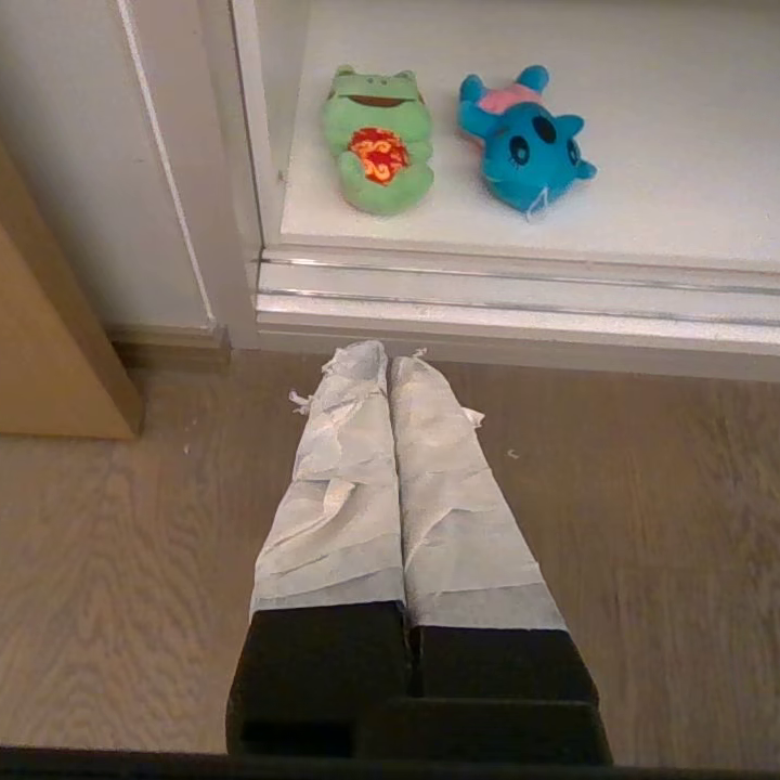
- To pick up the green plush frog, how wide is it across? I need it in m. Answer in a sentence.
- I'd say 0.116 m.
